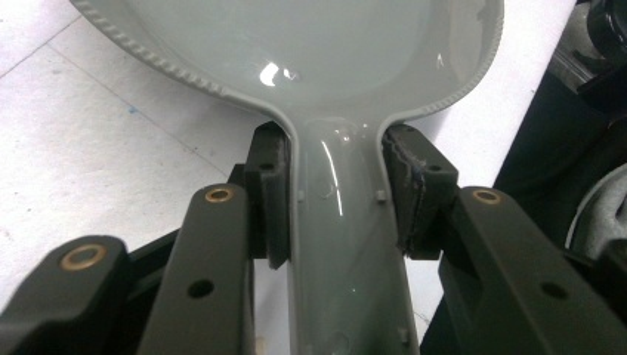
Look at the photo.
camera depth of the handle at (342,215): 9.2 cm.
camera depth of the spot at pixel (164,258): 7.4 cm.
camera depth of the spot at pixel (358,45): 14.5 cm.
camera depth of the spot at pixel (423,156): 8.9 cm.
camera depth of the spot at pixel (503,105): 18.3 cm.
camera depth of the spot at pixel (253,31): 13.2 cm.
